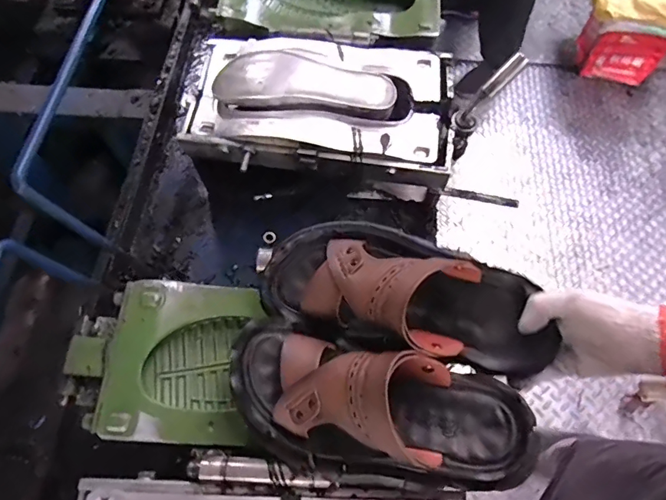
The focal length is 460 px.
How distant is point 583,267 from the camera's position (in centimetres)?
134.0

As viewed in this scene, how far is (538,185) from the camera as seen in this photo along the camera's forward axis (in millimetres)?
1474

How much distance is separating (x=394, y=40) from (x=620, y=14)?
1.129 meters

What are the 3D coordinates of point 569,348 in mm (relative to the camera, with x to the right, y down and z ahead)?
(226, 94, 436)

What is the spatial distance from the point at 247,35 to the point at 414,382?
571 millimetres

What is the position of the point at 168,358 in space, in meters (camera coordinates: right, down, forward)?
(-0.183, 0.120, 0.506)

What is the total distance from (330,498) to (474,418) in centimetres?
15.4

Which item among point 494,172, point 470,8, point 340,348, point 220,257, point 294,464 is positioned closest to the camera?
point 294,464

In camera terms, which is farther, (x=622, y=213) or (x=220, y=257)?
(x=622, y=213)

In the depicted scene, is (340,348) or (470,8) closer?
(340,348)

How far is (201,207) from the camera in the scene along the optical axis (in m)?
0.751

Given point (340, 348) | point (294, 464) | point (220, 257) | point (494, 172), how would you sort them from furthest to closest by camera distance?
point (494, 172), point (220, 257), point (340, 348), point (294, 464)

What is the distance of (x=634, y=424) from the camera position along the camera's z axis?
1167 millimetres

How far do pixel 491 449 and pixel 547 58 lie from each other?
186.3 cm

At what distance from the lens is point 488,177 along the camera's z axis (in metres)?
1.517

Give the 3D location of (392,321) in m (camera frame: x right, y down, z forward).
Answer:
(0.051, 0.061, 0.391)

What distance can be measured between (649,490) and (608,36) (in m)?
1.602

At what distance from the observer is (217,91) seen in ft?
2.066

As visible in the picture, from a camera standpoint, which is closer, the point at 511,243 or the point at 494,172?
the point at 511,243

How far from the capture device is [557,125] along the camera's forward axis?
1.577m

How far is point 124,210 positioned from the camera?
0.740 meters

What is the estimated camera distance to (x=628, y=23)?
1.470 m

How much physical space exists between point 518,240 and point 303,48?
96.4 cm
